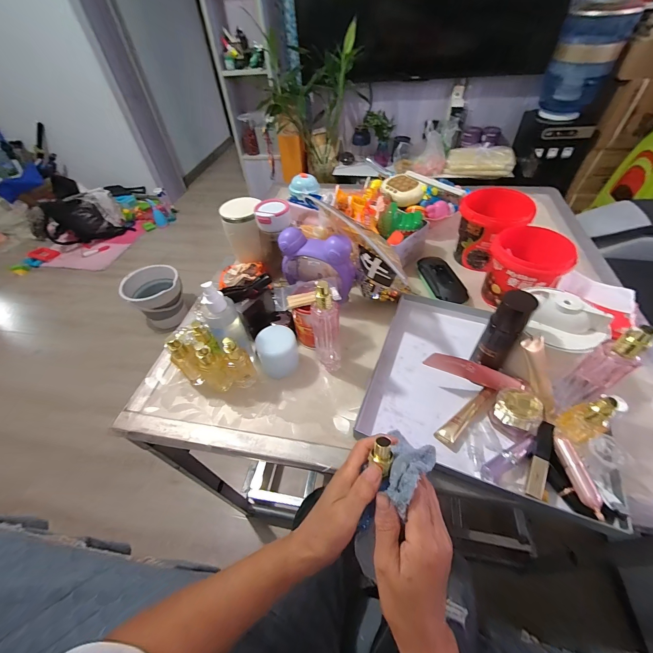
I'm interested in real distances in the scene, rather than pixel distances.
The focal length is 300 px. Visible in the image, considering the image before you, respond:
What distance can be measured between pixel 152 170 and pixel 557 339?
8.468 feet

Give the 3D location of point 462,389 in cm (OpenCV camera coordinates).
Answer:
(20.9, 9.6, 45.9)

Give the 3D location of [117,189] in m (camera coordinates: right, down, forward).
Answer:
(-1.548, -1.012, 2.215)

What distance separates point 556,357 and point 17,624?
2.847 ft

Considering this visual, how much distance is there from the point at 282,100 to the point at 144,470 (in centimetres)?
172.8

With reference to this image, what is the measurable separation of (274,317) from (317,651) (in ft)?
1.622

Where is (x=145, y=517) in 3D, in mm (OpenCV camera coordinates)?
(-557, 589, 921)

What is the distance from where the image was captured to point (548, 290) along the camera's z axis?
41.9 cm

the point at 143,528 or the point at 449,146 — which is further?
the point at 449,146

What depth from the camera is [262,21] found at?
4.198 feet

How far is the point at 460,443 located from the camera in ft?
1.332

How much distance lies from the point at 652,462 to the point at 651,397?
0.106 m

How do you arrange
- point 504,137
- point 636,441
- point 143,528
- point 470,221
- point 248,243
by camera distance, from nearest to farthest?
1. point 636,441
2. point 470,221
3. point 248,243
4. point 143,528
5. point 504,137

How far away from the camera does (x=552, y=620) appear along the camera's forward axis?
2.407 feet

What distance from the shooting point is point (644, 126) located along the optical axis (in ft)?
4.327

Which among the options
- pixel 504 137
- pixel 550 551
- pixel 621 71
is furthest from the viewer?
pixel 504 137

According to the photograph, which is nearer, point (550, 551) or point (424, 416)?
point (424, 416)

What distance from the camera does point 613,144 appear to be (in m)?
1.416

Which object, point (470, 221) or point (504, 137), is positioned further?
point (504, 137)

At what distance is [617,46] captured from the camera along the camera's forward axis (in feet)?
3.913

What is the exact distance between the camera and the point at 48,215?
1.888 metres

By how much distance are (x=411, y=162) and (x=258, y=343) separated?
62.81 inches

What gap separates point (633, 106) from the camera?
1298 millimetres
